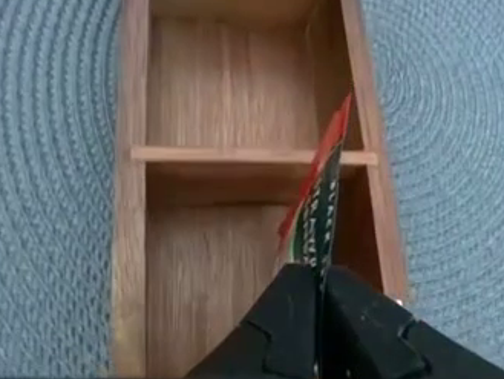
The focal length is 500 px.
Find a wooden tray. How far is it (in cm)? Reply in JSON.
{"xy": [247, 59], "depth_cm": 19.6}
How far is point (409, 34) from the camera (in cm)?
22.6
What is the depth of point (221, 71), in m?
0.193
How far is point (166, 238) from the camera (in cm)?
17.0
